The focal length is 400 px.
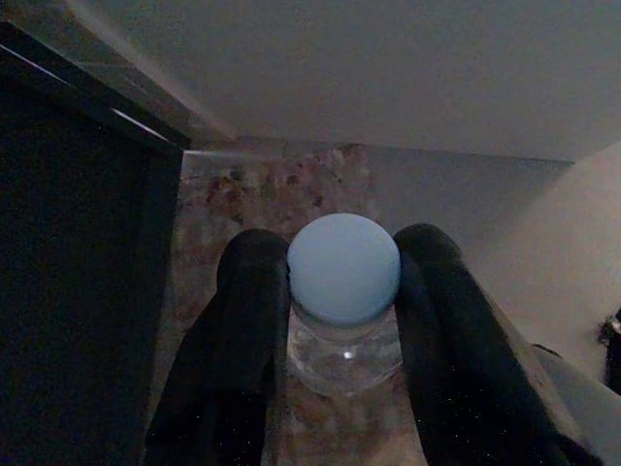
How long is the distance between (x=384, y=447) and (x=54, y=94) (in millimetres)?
658

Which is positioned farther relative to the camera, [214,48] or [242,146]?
[242,146]

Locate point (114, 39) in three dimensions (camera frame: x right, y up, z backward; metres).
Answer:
(-0.194, 0.187, -0.385)

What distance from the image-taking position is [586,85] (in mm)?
357

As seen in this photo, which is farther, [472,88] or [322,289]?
[472,88]

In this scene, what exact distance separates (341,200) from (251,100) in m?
0.23

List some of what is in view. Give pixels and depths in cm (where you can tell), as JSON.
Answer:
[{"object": "pale blue cap", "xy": [343, 267], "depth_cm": 8.7}, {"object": "clear bottle", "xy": [344, 353]}]

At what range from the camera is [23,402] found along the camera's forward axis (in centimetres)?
46.4

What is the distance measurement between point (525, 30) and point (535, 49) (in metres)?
0.03

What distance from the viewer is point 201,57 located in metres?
0.40

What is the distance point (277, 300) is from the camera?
0.232 feet

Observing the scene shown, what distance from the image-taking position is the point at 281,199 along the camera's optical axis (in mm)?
667

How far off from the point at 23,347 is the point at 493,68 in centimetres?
57.8

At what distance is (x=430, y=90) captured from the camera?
41.1 centimetres

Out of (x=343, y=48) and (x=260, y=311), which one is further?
(x=343, y=48)

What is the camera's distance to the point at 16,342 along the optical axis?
17.49 inches

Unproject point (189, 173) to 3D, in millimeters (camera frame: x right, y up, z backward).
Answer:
(-214, 99, -691)

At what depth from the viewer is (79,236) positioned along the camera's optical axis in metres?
0.52
